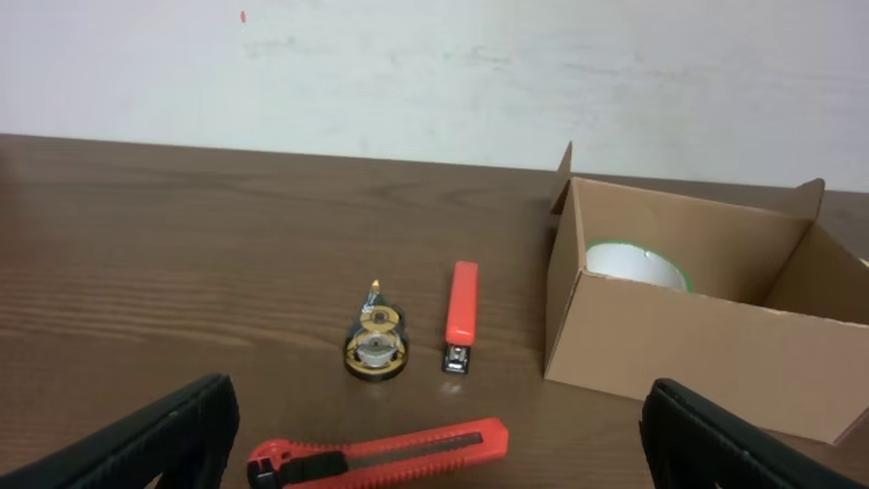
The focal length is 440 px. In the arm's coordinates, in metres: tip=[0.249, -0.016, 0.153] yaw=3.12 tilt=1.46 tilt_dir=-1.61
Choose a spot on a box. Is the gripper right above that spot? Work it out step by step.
Box: pixel (758, 338)
Going straight down, the gripper lands: below the image
Gap right in the image ≈ 0.192 m
Gap up in the image ≈ 0.120 m
Image right, in the arm's axes = (cos(yaw), sin(yaw)) = (cos(3.12), sin(3.12)) = (-1.000, 0.022)
Image up, in the arm's axes = (-sin(yaw), cos(yaw)) = (-0.022, -1.000)
Move = gap right * image right + gap up * image up = 0.192 * (-1.000, 0.022) + 0.120 * (-0.022, -1.000) = (-0.195, -0.116) m
Target = tip + move = (0.249, -0.016) + (-0.195, -0.116) = (0.054, -0.132) m
Distance to move = sqrt((-0.195)^2 + (-0.116)^2) = 0.227 m
Lined up (within 0.02 m)? 0.227 >= 0.02, so no
